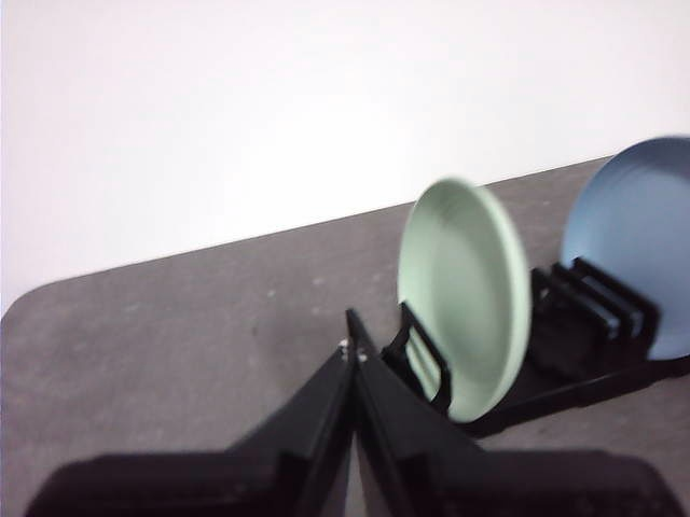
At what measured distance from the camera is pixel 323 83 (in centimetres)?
74.5

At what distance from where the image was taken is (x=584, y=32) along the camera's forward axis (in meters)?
0.815

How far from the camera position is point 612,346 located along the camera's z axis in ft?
1.326

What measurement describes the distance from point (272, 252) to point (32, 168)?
0.350m

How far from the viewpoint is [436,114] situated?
31.85 inches

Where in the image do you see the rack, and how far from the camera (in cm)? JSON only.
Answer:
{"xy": [588, 324], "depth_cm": 42.0}

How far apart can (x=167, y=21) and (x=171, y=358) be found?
1.469ft

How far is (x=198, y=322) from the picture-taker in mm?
604

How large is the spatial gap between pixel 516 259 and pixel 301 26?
0.543 meters

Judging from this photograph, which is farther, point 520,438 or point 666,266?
point 666,266

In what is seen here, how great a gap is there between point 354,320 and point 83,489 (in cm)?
39.2

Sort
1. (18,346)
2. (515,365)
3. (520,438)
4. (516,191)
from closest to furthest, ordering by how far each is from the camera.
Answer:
(515,365), (520,438), (18,346), (516,191)

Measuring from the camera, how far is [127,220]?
0.752 metres

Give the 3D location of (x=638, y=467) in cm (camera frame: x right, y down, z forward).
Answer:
(3.2, 2.3, 5.5)

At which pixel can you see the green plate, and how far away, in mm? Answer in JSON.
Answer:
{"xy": [464, 296], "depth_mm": 419}

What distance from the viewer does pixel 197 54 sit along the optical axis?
68.6cm

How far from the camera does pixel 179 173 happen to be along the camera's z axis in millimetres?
744

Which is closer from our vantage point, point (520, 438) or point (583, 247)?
point (520, 438)

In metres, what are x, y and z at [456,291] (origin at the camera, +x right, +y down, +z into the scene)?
(0.091, 0.028, 0.430)
